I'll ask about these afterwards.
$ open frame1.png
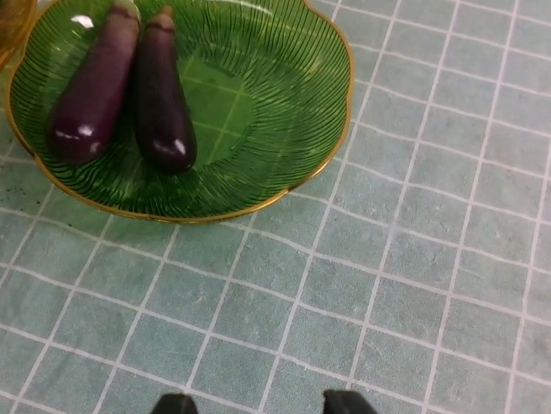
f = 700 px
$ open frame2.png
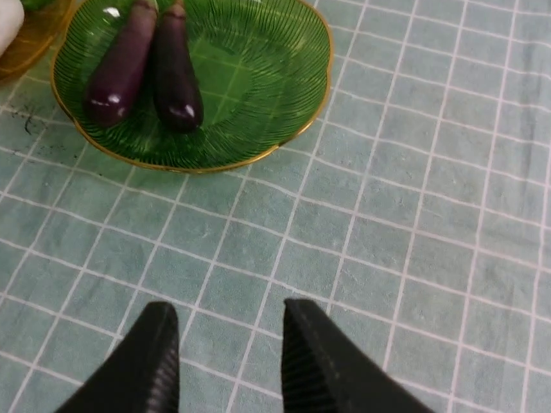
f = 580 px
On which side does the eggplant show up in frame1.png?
Left.
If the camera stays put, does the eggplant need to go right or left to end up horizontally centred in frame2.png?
Right.
